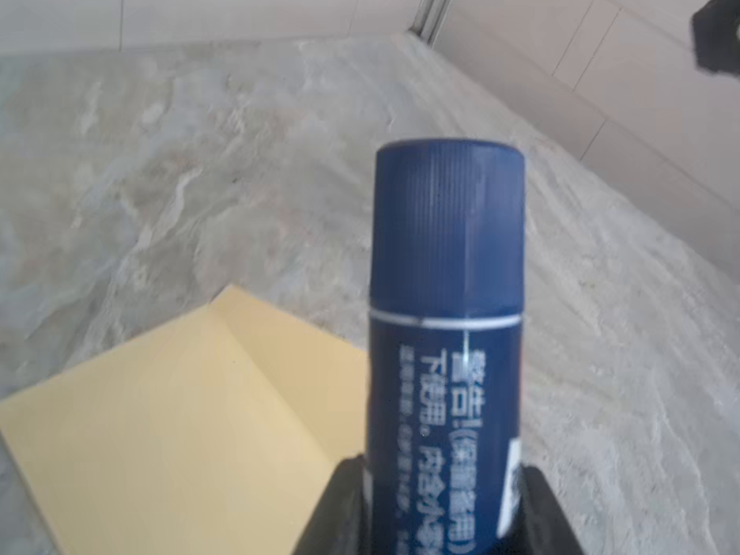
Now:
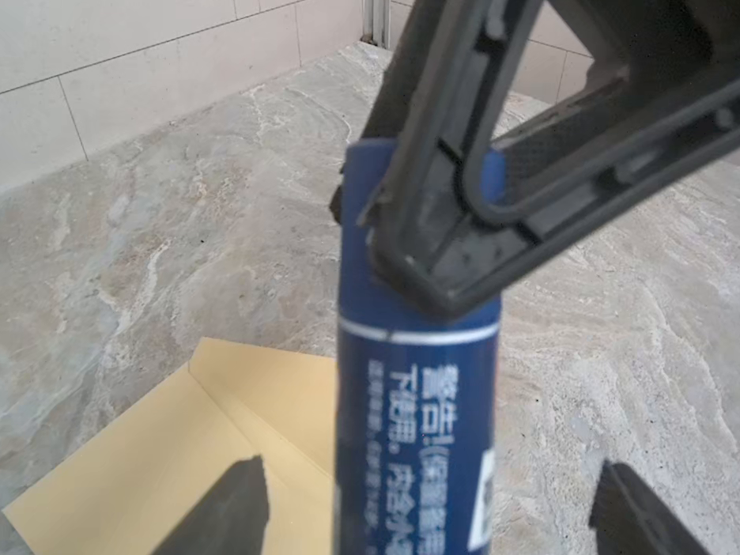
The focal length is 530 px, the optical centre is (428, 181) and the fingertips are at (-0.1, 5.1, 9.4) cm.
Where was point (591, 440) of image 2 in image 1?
[590, 514]
